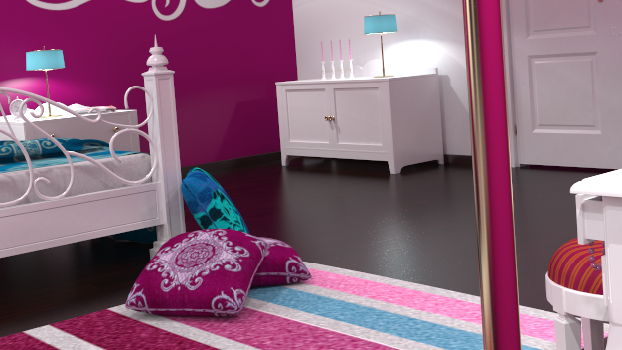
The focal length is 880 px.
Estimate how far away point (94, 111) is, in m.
5.55
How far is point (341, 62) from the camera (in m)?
6.28
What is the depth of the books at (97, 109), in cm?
554.3
